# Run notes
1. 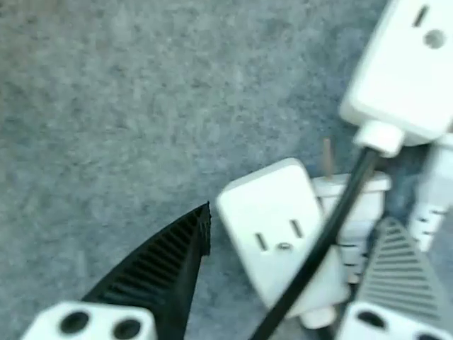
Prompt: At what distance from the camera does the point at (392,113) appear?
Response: About 8.4 cm.

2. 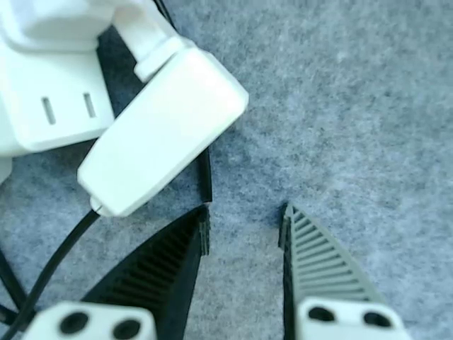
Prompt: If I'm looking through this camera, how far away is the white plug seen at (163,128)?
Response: It's roughly 7.5 cm from the lens.

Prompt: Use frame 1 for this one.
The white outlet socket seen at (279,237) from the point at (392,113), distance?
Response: About 4.6 cm, straight-line.

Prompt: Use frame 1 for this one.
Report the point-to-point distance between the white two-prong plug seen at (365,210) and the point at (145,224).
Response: Estimated: 7.6 cm.

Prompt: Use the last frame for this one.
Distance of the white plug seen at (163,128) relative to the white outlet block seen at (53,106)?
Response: My estimate is 2.8 cm.

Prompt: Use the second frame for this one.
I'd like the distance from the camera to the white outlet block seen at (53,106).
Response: 7.8 cm, roughly.

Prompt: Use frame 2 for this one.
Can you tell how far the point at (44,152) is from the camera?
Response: About 11.2 cm from the camera.

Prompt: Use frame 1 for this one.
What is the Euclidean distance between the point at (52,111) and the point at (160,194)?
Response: Around 5.2 cm.

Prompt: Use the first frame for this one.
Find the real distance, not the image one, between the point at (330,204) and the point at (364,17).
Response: Close to 5.7 cm.

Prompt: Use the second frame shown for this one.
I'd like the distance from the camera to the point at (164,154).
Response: Depth: 7.8 cm.

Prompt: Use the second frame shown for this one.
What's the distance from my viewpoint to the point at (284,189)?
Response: About 11.4 cm from the camera.

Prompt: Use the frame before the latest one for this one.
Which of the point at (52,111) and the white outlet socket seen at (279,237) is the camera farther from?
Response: The point at (52,111) is the farther one.

